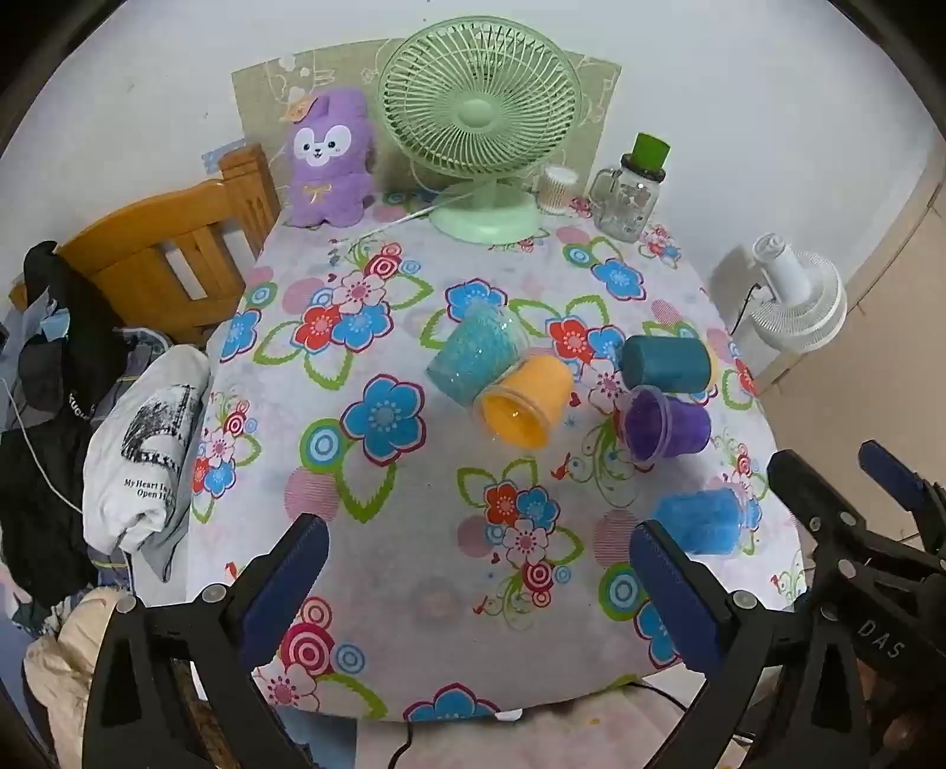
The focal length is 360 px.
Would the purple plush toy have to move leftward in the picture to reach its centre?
No.
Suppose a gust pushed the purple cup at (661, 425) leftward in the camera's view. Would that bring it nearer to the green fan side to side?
Yes.
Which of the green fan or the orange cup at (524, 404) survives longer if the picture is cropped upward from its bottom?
The green fan.
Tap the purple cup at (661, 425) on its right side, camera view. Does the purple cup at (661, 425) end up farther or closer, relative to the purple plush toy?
Closer.
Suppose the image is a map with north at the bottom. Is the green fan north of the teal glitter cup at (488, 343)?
No.
